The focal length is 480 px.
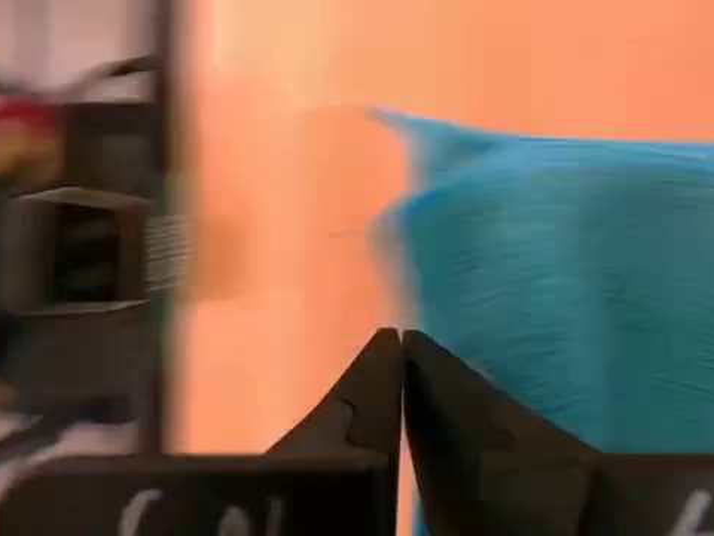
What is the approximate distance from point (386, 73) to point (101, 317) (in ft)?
0.481

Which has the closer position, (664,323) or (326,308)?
(664,323)

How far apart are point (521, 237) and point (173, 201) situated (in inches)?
5.91

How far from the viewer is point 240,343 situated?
193mm

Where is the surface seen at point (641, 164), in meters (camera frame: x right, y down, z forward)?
(0.069, -0.025, 0.116)

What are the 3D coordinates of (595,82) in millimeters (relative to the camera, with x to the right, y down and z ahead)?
(66, -51, 132)

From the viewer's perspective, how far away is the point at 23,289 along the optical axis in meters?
0.166

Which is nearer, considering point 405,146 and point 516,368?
point 516,368

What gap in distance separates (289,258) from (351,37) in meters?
0.082

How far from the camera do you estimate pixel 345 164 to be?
0.558 ft

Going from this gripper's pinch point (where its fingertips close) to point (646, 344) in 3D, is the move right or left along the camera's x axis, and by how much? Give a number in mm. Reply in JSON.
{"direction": "right", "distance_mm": 57}

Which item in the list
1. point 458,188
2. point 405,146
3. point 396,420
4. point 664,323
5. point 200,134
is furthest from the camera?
point 200,134

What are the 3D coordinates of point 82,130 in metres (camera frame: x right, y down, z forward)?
(-0.107, -0.053, 0.188)

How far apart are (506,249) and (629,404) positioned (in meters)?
0.048

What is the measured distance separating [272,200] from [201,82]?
0.219ft

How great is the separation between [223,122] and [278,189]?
1.65 inches

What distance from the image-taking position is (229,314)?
0.196 metres

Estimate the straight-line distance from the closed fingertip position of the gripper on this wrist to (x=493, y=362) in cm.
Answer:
3.3

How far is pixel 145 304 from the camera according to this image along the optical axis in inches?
7.89

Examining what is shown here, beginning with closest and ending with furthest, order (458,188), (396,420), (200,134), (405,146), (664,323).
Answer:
(396,420) → (664,323) → (458,188) → (405,146) → (200,134)

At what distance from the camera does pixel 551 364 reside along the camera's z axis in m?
0.122

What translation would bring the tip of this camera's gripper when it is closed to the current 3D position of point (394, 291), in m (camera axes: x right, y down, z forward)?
(0.000, -0.011, 0.051)

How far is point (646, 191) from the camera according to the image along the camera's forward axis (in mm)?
115

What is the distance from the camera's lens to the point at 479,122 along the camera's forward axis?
147 millimetres

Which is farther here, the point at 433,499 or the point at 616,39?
the point at 616,39

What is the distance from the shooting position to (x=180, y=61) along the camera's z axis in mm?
214

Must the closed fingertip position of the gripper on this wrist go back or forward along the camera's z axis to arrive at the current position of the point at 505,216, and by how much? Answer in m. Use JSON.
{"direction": "forward", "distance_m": 0.021}
